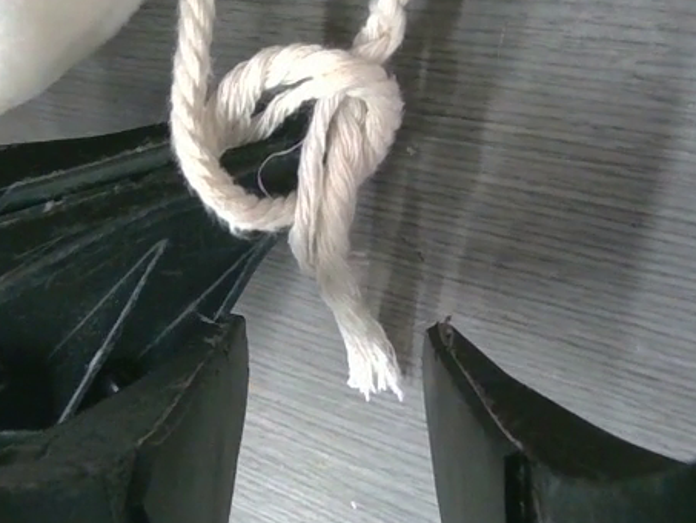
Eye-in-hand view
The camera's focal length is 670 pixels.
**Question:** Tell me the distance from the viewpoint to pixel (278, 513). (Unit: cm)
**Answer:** ~21.6 centimetres

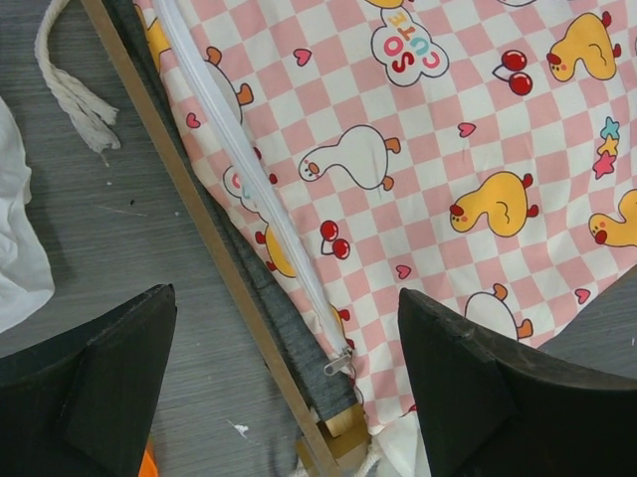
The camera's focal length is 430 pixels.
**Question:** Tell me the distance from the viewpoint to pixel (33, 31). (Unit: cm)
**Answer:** ~30.4 centimetres

